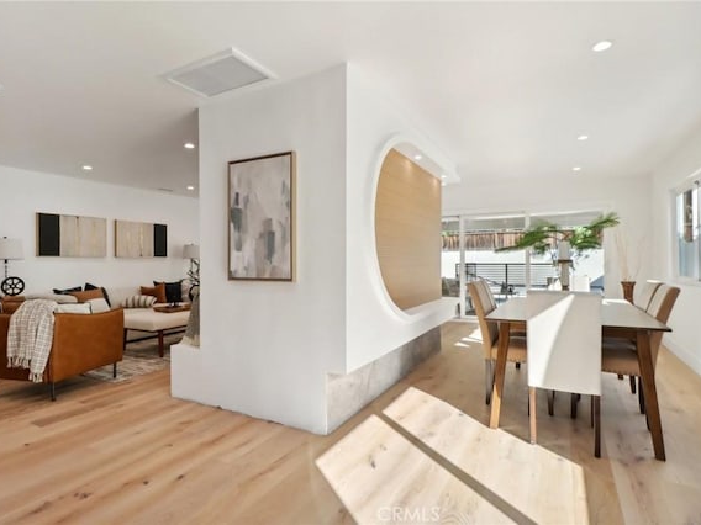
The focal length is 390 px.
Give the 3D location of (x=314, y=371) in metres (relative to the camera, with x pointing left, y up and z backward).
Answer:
(0.26, -0.77, -2.77)

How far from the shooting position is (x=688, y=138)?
4.43 metres

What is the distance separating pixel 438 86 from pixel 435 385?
2.62 meters

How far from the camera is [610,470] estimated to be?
2255 mm

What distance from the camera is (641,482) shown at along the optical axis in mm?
2128

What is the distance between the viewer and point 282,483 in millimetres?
2106

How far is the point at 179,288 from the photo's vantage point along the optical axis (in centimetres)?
659

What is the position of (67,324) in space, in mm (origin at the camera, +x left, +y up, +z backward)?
(2511, -552, -3435)

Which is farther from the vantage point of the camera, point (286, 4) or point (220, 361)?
point (220, 361)

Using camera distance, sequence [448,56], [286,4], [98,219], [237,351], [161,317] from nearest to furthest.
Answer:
[286,4]
[448,56]
[237,351]
[161,317]
[98,219]

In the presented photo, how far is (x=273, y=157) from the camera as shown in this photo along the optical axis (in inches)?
115

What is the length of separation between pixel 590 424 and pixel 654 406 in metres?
0.58

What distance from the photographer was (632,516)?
1846 millimetres

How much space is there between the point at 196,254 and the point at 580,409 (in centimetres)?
662

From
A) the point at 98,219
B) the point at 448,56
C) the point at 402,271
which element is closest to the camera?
the point at 448,56

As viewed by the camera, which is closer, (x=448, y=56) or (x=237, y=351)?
(x=448, y=56)

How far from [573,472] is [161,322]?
4.52 metres

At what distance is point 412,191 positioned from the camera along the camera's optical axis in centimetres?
437

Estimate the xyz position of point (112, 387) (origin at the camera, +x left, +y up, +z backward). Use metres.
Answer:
(2.27, -1.20, -3.71)

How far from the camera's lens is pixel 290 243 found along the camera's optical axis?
9.32ft

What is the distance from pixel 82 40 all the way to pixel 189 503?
267cm

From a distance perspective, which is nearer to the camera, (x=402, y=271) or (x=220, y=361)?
(x=220, y=361)

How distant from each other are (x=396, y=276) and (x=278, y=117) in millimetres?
1830
